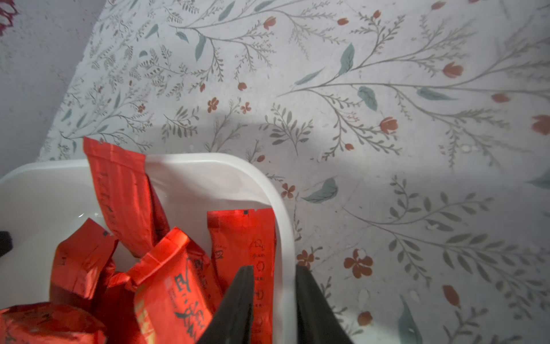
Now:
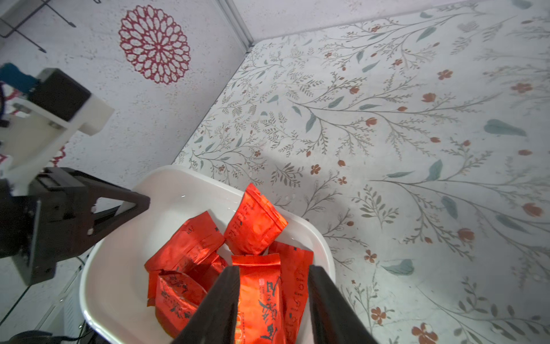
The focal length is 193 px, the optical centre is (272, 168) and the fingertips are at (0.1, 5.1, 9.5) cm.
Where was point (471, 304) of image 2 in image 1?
[404, 206]
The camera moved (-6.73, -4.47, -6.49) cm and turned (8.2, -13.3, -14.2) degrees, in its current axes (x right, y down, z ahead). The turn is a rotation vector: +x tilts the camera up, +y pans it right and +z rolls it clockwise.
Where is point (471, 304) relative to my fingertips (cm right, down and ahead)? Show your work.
Match in image 1: (404, 206)
Lens distortion: small
Corrected for the turn = (404, 206) rotated by (-8.2, 13.3, 14.2) degrees = (472, 296)
Shift in y = 296 - 304 = -8 px, too small to triangulate
Estimated depth ~ 16.3 cm
Right of the camera ~ 16.9 cm
Down from the camera ~ 10.8 cm
From the fingertips = (right, down, depth) - fingertips = (16.9, 10.8, 16.3) - (0.1, 5.1, 9.5) = (16.8, 5.7, 6.8) cm
If I closed now, would that point be between the fingertips? no
